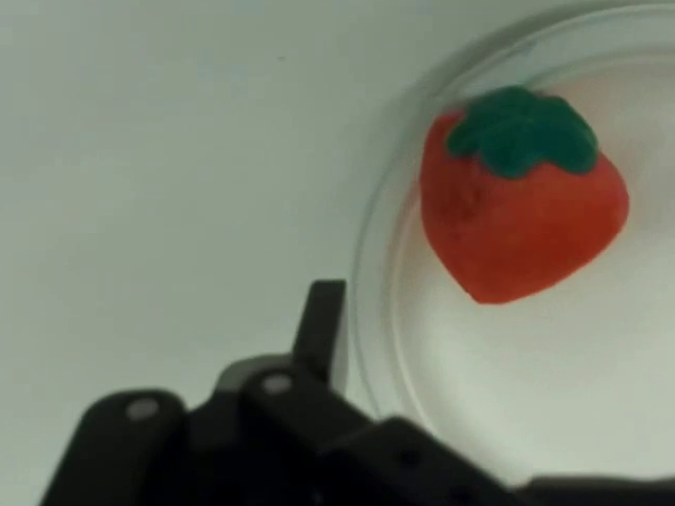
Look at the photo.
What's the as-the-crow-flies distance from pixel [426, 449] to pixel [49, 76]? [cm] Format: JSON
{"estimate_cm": 23.0}
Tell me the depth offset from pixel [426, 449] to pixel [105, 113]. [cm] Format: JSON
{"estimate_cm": 17.9}
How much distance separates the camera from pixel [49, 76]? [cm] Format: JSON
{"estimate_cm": 27.6}
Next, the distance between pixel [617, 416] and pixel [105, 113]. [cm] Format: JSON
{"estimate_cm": 19.9}
